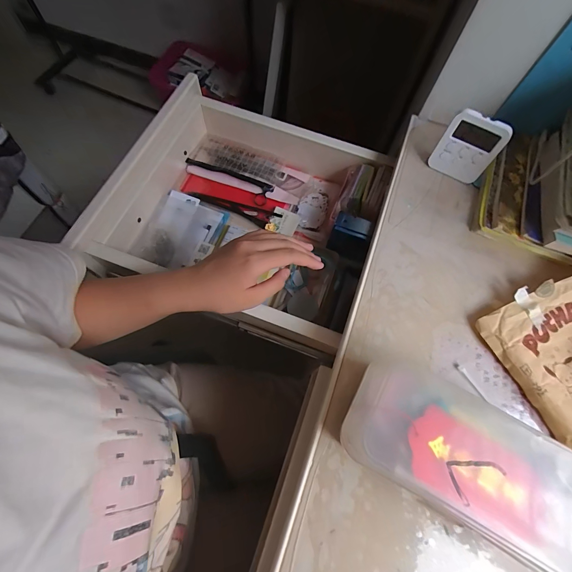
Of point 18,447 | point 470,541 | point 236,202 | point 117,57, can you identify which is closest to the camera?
point 18,447

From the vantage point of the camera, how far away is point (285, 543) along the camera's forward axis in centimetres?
27.9

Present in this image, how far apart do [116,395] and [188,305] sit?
11.0cm

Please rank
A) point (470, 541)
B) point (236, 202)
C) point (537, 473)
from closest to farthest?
point (537, 473), point (470, 541), point (236, 202)

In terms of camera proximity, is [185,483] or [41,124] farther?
[41,124]

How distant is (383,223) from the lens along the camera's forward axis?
408 mm

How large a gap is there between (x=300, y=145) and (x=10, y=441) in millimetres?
528

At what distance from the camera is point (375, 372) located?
0.931 ft

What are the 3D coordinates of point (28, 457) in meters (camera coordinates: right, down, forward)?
(-0.161, 0.108, 0.189)

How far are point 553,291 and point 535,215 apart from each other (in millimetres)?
109

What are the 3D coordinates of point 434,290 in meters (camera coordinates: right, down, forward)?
(0.187, 0.005, 0.379)

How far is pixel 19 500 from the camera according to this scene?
0.179 m

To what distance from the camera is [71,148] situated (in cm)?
132.1

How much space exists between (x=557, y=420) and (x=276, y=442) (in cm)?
37.7

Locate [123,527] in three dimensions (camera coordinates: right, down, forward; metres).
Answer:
(-0.120, 0.178, 0.222)

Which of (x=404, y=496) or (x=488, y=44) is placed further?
(x=488, y=44)

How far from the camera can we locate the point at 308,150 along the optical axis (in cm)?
53.8

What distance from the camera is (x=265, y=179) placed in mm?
550

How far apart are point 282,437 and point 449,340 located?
12.47 inches

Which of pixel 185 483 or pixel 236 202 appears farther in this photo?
pixel 236 202

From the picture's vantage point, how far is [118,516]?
22.1cm

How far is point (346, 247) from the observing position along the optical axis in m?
0.515

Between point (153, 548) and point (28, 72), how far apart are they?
1.492 meters
